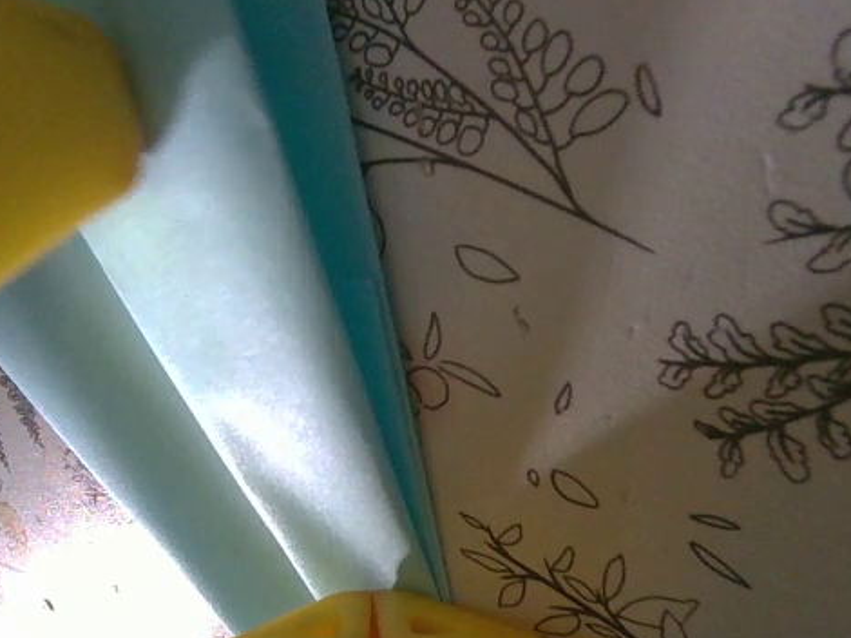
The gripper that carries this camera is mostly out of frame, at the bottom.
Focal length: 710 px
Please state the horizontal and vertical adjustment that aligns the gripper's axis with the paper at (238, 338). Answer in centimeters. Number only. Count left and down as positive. (1.6, -3.9)
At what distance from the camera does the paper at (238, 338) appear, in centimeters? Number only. 8.1
